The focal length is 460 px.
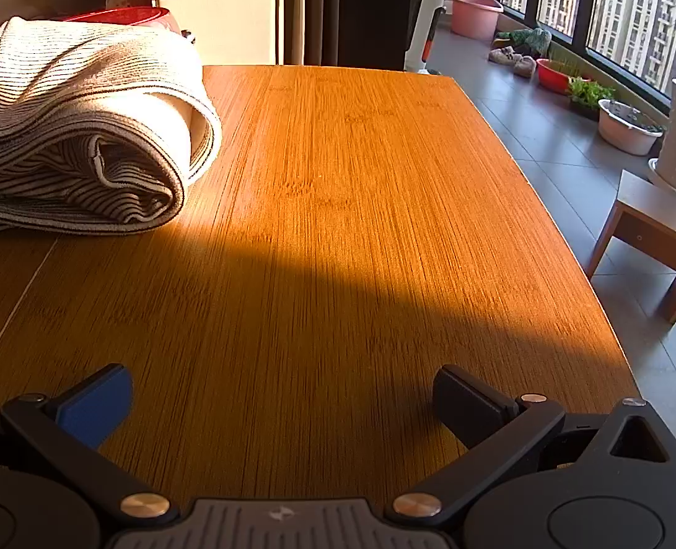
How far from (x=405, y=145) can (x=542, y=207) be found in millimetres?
101

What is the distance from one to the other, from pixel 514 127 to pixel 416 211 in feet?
5.775

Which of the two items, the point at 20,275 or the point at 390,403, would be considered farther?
the point at 20,275

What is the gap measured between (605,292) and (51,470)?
1.232 meters

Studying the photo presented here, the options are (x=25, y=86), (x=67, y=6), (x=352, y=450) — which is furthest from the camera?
(x=67, y=6)

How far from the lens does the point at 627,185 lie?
3.241 ft

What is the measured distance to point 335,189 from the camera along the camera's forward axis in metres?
0.254

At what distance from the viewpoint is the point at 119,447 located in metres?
0.131

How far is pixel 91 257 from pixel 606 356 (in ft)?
0.783

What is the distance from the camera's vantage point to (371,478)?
0.439 ft

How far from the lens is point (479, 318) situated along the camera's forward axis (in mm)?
189

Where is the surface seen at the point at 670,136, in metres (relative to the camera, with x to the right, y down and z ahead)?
(1.254, -0.488, 1.335)

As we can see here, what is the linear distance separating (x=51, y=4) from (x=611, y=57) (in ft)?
8.929

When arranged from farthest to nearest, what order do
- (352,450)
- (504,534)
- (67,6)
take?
(67,6), (352,450), (504,534)

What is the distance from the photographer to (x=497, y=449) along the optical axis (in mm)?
73

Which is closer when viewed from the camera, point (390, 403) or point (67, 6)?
point (390, 403)

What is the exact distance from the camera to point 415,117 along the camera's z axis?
340mm

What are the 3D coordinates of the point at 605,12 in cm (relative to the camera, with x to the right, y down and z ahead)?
(162.0, -148.7, 205.9)

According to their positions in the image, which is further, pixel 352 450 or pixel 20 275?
pixel 20 275

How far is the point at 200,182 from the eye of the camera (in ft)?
0.819

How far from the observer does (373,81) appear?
403 mm

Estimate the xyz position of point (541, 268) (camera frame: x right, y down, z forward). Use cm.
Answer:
(10.2, -0.3, 21.7)

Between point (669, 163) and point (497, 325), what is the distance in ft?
5.601
